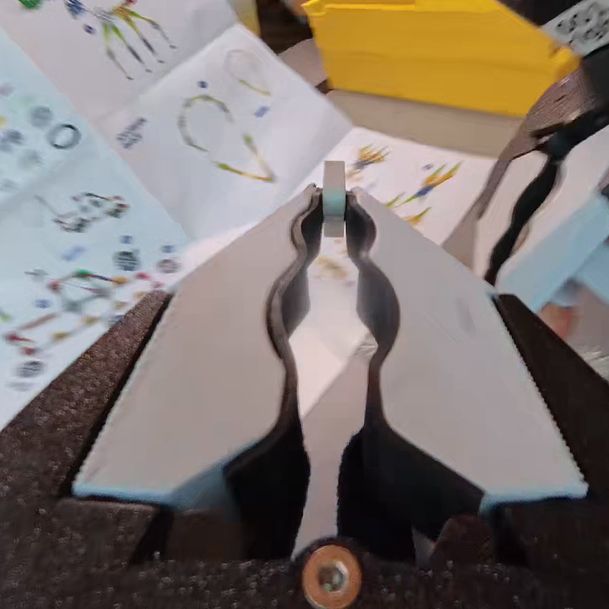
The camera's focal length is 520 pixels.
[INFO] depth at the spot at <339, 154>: 46.4 centimetres.
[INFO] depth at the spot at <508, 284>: 18.8 centimetres.
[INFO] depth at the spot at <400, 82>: 54.2 centimetres.
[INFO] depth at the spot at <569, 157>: 20.3 centimetres.
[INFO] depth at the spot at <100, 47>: 38.2 centimetres.
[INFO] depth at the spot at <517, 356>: 8.3 centimetres.
